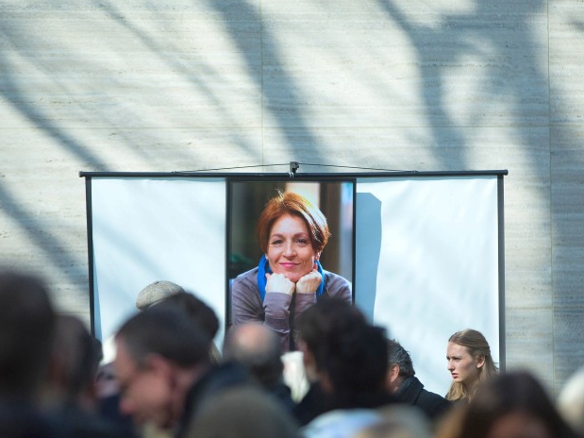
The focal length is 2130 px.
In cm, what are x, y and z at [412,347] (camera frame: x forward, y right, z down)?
(1395, 79, 84)

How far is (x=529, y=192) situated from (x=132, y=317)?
11.3 metres

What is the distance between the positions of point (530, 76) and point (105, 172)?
158 inches

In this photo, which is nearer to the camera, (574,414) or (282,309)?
(574,414)

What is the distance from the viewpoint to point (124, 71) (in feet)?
53.0

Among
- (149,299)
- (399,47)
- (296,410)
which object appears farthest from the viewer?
(399,47)

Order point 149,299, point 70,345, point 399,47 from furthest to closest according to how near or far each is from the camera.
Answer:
1. point 399,47
2. point 149,299
3. point 70,345

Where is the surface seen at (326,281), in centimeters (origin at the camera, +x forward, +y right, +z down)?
(1406, 23, 41)

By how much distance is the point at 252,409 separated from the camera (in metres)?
4.95

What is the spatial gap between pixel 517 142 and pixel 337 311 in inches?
398

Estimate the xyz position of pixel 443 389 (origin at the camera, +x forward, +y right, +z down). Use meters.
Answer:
(14.11, 1.00, 1.13)

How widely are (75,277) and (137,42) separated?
72.5 inches

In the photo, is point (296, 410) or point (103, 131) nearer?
point (296, 410)

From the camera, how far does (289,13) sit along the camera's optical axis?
1637 centimetres

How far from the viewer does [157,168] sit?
16.1m

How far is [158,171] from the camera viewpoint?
630 inches

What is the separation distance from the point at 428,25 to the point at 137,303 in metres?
6.31

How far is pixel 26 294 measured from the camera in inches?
137

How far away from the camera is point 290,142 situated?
1632cm

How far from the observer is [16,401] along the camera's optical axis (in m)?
3.42

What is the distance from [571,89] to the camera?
16695 mm

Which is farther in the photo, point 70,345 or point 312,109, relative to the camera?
point 312,109

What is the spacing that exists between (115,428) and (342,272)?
9.74 metres
